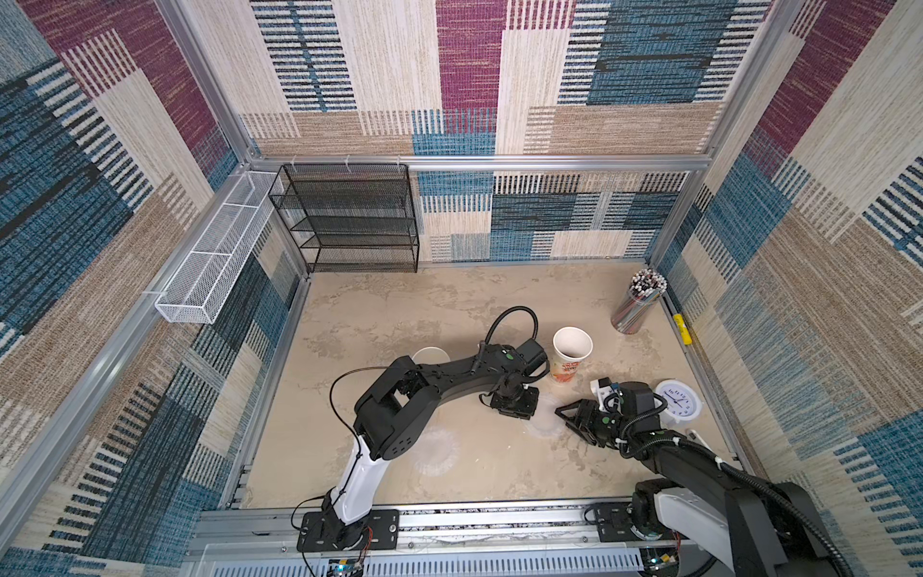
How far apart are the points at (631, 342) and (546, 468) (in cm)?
44.4
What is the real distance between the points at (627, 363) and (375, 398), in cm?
73.6
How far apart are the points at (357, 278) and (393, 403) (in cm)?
73.8
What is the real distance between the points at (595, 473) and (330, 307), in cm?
85.6
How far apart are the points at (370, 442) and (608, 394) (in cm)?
55.1
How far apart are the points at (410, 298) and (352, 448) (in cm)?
46.8
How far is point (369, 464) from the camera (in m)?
0.545
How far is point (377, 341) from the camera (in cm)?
105.0
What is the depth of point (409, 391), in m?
0.569
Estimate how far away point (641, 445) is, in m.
0.662
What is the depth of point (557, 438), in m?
0.868
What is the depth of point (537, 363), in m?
0.767
